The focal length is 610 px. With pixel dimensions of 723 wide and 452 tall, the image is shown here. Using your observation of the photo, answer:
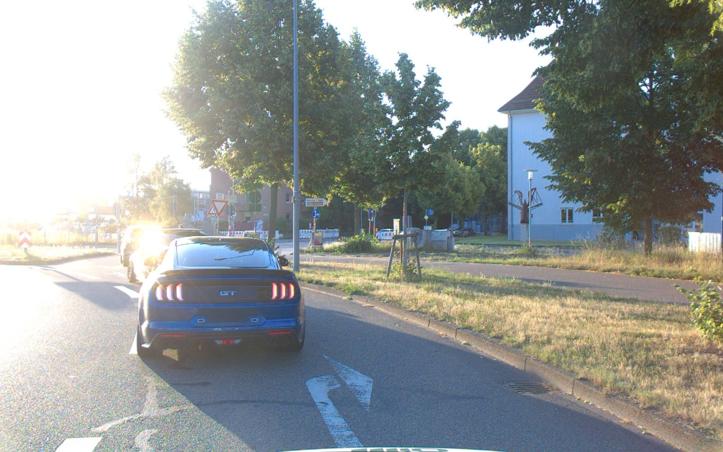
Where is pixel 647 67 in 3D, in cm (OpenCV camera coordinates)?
(445, -234, 967)

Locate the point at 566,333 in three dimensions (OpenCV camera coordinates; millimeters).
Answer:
(2742, 1454, 8353)

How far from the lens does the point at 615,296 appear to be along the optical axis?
13335mm

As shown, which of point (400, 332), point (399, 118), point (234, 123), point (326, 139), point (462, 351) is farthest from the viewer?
point (326, 139)

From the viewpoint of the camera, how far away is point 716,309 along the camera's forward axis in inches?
291

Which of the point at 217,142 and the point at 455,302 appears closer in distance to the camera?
the point at 455,302

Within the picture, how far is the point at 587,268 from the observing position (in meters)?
19.4

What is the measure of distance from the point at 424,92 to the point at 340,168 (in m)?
6.24

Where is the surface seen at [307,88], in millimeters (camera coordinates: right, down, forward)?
(-2108, -4482, 21418)

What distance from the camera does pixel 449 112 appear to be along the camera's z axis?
15.8 meters

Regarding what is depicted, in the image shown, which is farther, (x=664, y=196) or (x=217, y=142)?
(x=217, y=142)

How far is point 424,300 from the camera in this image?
12172mm

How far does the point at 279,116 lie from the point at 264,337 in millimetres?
16258

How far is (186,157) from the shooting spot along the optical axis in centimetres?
2562

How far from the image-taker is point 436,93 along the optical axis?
1616 centimetres

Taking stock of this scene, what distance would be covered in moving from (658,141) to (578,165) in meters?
2.63

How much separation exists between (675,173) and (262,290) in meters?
15.9

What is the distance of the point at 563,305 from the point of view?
11872mm

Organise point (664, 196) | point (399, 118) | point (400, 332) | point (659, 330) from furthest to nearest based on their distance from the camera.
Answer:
point (664, 196) > point (399, 118) > point (400, 332) > point (659, 330)

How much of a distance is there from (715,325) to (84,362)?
290 inches

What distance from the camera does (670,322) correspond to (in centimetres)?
964

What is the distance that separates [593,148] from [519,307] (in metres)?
11.9

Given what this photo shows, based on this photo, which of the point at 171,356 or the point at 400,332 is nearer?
the point at 171,356
